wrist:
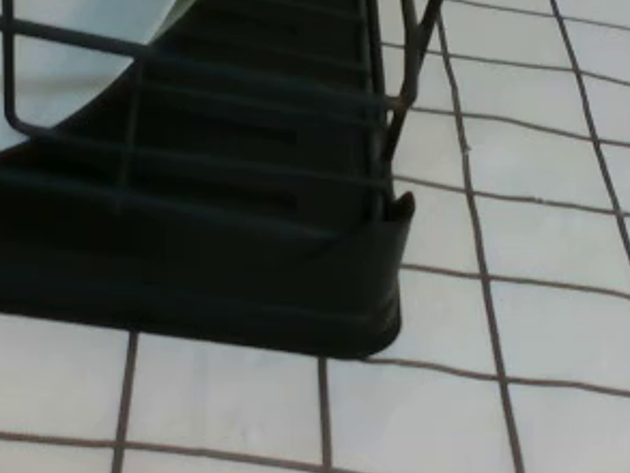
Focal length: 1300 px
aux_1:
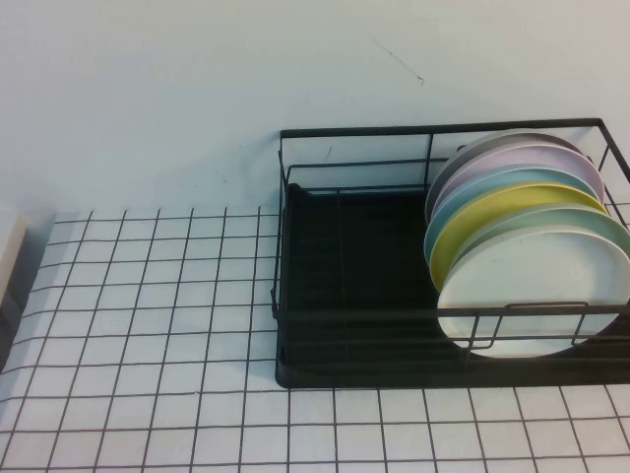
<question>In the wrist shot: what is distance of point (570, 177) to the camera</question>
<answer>36cm, roughly.</answer>
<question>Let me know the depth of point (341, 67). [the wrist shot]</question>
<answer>35cm, roughly.</answer>
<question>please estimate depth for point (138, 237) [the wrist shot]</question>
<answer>About 27cm.</answer>
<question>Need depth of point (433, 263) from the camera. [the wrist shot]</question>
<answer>Its depth is about 32cm.</answer>
